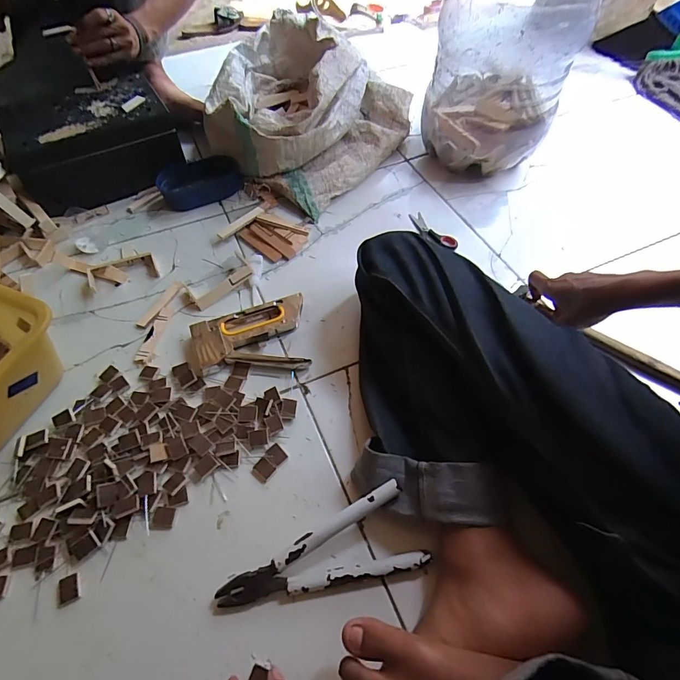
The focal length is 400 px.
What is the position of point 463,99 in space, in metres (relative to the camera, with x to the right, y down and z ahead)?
(0.248, -0.486, 0.787)

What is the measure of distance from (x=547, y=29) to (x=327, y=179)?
0.398m

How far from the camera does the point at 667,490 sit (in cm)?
31.5

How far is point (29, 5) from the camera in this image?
2.308 feet

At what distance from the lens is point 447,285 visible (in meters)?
0.472

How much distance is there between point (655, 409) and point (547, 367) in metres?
0.094

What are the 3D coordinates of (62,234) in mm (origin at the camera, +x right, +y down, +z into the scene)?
(-483, -184, 664)

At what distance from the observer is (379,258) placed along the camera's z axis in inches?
20.26

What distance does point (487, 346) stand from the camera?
1.404ft

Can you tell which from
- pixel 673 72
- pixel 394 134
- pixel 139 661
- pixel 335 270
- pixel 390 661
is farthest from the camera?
pixel 673 72

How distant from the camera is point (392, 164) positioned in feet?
2.697

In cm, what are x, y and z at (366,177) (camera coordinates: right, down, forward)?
(5.0, -32.5, 77.5)

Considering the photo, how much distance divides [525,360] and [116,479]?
1.533 ft

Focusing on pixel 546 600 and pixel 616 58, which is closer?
pixel 546 600

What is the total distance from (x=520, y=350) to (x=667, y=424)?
0.130m

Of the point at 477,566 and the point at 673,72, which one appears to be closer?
the point at 477,566

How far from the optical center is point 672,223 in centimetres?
95.3

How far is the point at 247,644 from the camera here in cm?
39.6

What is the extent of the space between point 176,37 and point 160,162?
1.102m

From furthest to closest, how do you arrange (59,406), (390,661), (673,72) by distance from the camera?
(673,72) > (59,406) > (390,661)

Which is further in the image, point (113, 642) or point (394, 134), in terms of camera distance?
point (394, 134)

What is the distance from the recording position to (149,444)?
0.486m

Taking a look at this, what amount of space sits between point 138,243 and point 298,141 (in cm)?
33.6
